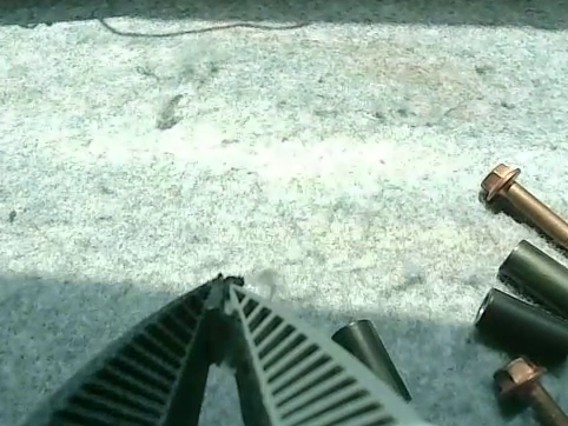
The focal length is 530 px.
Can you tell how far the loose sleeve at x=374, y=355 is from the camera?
Close to 20.7 centimeters.
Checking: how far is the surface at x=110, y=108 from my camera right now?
About 29.9 centimeters.
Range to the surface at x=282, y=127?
Depth: 29.3 centimeters.
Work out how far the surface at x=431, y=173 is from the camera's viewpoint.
I'd say 27.7 centimeters.
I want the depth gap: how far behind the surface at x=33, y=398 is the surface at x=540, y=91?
About 10.5 centimeters.
